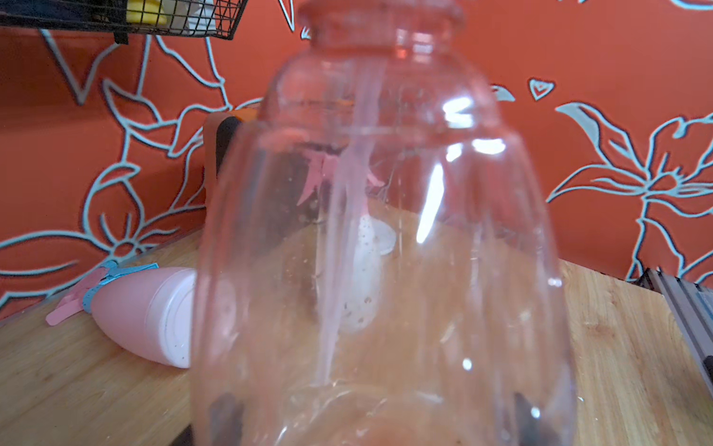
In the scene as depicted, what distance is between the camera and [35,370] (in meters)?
0.307

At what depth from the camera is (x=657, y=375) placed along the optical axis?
35.6 cm

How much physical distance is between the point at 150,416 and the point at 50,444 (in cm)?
6.4

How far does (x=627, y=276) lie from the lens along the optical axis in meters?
0.584

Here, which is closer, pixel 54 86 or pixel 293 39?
pixel 54 86

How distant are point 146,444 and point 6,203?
27.8 centimetres

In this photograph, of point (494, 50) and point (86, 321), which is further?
point (494, 50)

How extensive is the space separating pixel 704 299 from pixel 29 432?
0.874 meters

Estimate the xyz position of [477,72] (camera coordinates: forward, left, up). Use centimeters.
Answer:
(58.0, -22.4, 25.8)

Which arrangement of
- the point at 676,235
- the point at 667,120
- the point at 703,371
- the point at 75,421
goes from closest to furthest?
the point at 75,421 < the point at 703,371 < the point at 667,120 < the point at 676,235

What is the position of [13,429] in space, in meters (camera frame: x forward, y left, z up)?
(0.265, 0.266, -0.151)

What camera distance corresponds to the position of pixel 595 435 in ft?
0.956

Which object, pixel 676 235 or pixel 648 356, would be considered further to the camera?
pixel 676 235

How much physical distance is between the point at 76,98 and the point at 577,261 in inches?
32.29

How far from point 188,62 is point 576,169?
660mm

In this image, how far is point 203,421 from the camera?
8.6 cm

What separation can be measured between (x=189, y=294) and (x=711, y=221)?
771mm

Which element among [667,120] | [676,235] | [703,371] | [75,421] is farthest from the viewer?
[676,235]

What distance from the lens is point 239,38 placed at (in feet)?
1.756

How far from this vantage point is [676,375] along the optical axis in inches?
14.18

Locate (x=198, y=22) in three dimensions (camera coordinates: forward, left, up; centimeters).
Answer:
(31.5, 14.7, 17.6)

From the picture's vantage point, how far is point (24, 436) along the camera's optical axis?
0.859 ft

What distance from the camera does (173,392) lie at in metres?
0.298
